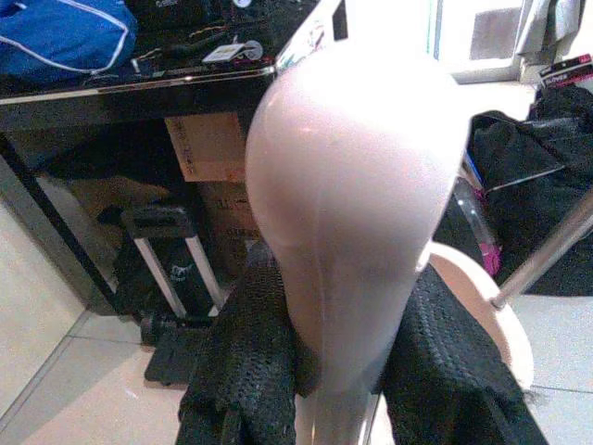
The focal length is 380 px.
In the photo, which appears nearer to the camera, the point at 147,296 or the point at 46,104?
the point at 46,104

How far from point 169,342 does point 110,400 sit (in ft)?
0.618

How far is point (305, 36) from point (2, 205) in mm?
831

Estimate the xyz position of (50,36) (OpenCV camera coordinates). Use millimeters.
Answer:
(-436, -323, 656)

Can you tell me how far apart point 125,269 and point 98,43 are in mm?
619

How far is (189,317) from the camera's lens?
967 millimetres

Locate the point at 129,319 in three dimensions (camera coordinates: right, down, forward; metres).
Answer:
(-0.501, 0.281, 1.104)

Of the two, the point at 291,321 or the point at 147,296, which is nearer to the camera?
the point at 291,321

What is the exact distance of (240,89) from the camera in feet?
1.968

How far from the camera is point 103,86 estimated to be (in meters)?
0.647

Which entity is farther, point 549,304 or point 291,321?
point 549,304

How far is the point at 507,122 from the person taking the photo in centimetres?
97.1

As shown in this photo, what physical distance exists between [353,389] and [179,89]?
63.5cm

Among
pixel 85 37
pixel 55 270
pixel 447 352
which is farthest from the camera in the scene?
pixel 55 270

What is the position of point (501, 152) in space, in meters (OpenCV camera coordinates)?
(0.487, -0.171, 0.925)

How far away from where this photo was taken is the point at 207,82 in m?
0.601

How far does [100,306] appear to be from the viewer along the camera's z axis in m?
1.132

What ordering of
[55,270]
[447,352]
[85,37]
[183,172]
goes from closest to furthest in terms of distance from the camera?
[447,352]
[85,37]
[183,172]
[55,270]

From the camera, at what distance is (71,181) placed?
3.198 feet

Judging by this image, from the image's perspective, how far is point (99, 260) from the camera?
3.604 feet

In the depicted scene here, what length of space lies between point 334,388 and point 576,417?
959 mm

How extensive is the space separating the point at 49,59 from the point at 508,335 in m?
0.829

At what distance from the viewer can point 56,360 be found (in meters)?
1.037
